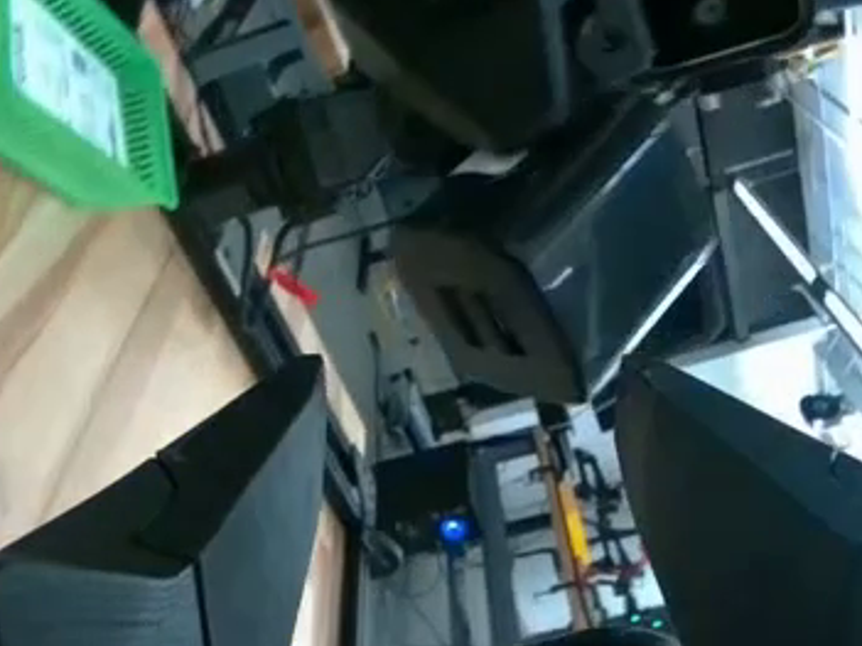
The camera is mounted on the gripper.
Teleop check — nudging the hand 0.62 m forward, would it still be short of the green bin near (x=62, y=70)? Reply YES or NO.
NO
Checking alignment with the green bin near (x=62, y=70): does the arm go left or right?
The answer is left.
